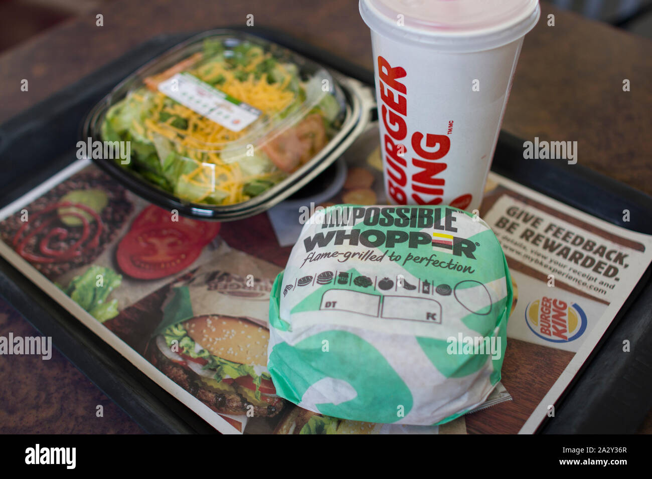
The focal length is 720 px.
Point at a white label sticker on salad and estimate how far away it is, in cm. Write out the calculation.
Location: (209, 101)
Opposite edges: (163, 80), (254, 121)
Apparent span = √((254 − 163)² + (121 − 80)²) = 100 px
Actual span ≈ 6.5 cm
Distance from the camera = focal length × actual span / apparent span = 720 × 6.5 / 100 = 46.8 cm
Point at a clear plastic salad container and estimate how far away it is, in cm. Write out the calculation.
Location: (228, 124)
Opposite edges: (87, 136), (371, 108)
Apparent span = √((371 − 87)² + (136 − 108)²) = 285 px
Actual span ≈ 18.6 cm
Distance from the camera = focal length × actual span / apparent span = 720 × 18.6 / 285 = 47.0 cm
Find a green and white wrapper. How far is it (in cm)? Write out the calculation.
Location: (390, 314)
Opposite edges: (269, 349), (510, 281)
Apparent span = √((510 − 269)² + (349 − 281)²) = 250 px
Actual span ≈ 12.7 cm
Distance from the camera = focal length × actual span / apparent span = 720 × 12.7 / 250 = 36.6 cm
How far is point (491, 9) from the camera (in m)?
0.358
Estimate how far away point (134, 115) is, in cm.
48.0
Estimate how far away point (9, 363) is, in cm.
42.7
